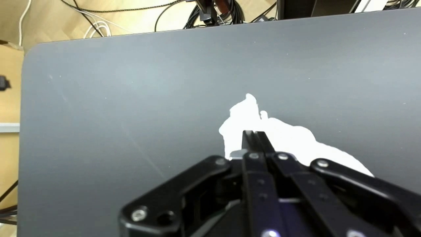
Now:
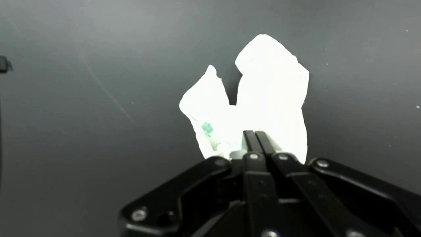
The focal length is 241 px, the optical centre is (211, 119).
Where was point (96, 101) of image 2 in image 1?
[137, 166]
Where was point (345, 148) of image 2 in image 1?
hidden
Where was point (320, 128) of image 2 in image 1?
hidden
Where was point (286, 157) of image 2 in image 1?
on the gripper
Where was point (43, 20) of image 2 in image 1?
[94, 99]
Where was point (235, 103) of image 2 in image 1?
hidden
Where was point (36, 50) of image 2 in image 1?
[86, 123]
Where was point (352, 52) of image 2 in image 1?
[361, 122]
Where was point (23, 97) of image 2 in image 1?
[72, 164]
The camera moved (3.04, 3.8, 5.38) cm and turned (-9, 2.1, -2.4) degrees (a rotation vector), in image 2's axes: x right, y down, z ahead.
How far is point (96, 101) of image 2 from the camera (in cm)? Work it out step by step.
Same point in image 1: (137, 166)
Lens distortion: small
Corrected for the turn = (137, 166) rotated by (9, -2.1, 2.4) degrees = (127, 125)
Parallax in x = 127 - 96 = 31 px
Pixels from centre = 127 - 211 = -84 px
Depth = (focal length × move right - pixels from centre × move ahead) / parallax = (241 × 3.04 - (-84) × 5.38) / 31 = (732.64 - (-451.92)) / 31 = 1184.56 / 31 = 38.2 cm
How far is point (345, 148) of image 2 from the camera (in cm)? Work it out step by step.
Same point in image 1: hidden, so can't triangulate
Depth by eye ≈ 30.0 cm
